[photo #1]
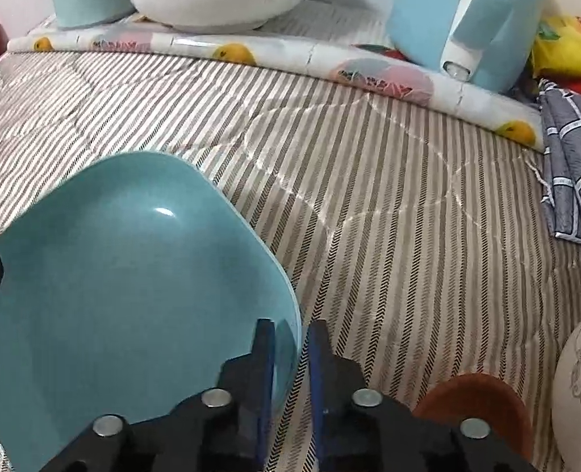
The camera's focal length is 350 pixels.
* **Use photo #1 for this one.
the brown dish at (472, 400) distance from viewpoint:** 13.3 centimeters
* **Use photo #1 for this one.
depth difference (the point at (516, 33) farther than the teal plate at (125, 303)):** 6.7 centimeters
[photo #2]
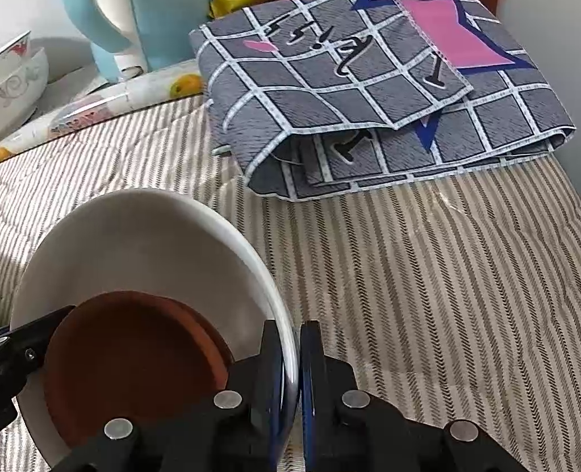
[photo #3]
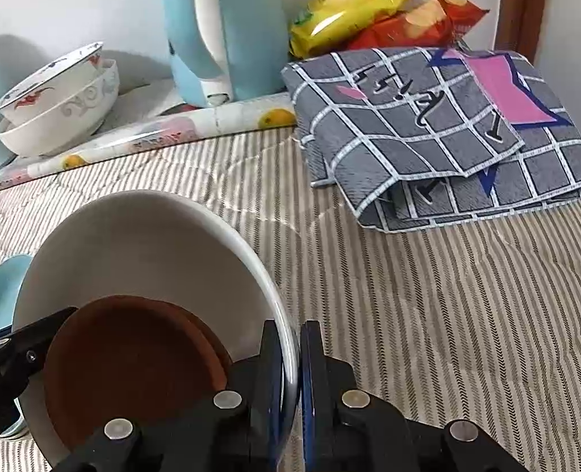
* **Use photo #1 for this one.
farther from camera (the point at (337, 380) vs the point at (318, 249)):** The point at (318, 249)
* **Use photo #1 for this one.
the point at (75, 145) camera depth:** 22.4 centimeters
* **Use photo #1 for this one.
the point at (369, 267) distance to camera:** 18.8 centimeters
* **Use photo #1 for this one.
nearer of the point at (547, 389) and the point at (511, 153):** The point at (547, 389)
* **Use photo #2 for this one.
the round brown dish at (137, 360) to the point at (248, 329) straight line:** 4.4 centimeters
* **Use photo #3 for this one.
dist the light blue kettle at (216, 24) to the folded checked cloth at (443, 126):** 23.5 centimeters
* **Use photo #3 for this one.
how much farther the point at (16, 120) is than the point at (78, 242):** 19.2 centimeters
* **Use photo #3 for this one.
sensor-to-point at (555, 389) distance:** 16.4 centimeters
